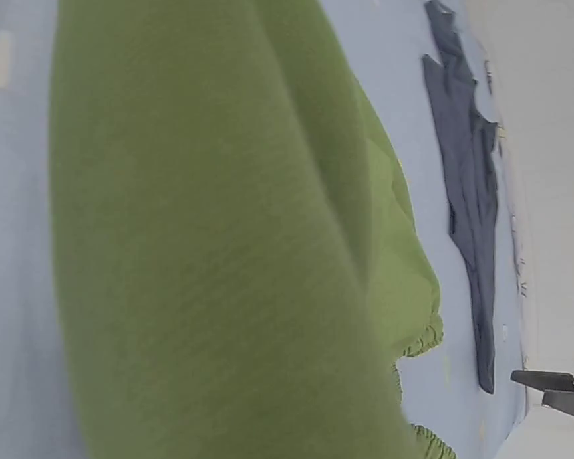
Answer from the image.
Input: Let me know the depth of the surface at x=478, y=200. A rough figure will do. Tell me briefly.
Output: It's about 53 cm away.
Input: Which of the two, the surface at x=439, y=242 or the surface at x=567, y=435, is further from the camera? Tell me briefly.
Output: Looks like the surface at x=567, y=435.
Input: Quick one: the surface at x=521, y=86 nearer the lens than the surface at x=490, y=434?
Output: No
Input: Kindly provide the distance between the surface at x=439, y=242 and the surface at x=375, y=31. A rough figure will do. Tell me briefly.
Output: ~26 cm
Input: What depth would a depth sensor at the camera report for the surface at x=523, y=266? A rough figure will do. Tell me briefly.
Output: Around 78 cm.
Input: I want to know how far the surface at x=375, y=31 is from the camera. A rough figure will do. Tell me briefly.
Output: Its depth is about 37 cm.
